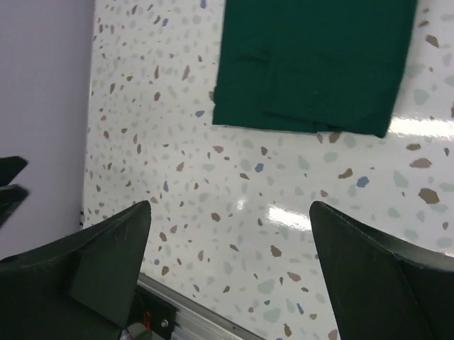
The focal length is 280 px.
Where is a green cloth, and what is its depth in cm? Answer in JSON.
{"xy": [313, 66], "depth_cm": 34.0}
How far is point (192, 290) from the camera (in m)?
0.508
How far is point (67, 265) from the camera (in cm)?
7.5
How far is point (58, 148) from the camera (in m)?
0.661
